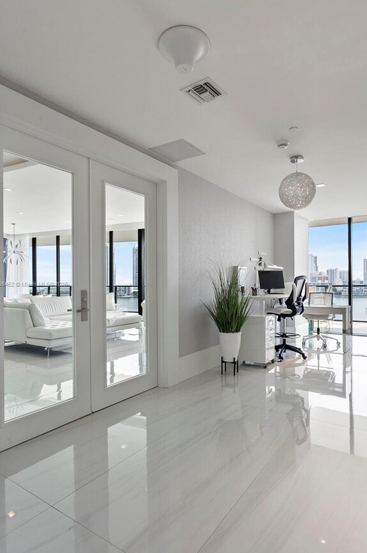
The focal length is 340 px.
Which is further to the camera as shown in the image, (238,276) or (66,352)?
(238,276)

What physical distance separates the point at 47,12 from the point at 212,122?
1.53 metres

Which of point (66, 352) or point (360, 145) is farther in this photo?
point (360, 145)

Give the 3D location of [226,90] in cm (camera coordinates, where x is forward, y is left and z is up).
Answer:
(250, -31, 134)

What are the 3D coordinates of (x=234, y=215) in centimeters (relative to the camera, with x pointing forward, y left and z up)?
(537, -80, 95)

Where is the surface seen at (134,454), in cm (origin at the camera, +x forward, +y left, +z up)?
(224, 33, -118)

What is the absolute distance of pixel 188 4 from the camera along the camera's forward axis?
1.72 meters

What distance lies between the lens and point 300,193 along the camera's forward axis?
3.54m

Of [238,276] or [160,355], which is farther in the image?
[238,276]

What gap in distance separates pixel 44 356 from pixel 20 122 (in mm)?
1711

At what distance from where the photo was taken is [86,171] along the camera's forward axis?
3.01 m

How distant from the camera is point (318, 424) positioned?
263 centimetres

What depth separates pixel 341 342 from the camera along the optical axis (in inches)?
243

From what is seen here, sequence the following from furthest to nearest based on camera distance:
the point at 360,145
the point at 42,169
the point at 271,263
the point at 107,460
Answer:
1. the point at 271,263
2. the point at 360,145
3. the point at 42,169
4. the point at 107,460

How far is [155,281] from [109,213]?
921mm

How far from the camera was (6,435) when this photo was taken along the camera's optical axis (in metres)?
2.34

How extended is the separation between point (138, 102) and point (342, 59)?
1443mm

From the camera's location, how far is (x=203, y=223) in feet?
14.7

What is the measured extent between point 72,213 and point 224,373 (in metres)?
2.61

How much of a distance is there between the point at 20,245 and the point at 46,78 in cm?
116

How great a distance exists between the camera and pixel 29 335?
2.62m

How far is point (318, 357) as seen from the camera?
501 centimetres

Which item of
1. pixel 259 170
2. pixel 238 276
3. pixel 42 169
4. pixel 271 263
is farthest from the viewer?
pixel 271 263
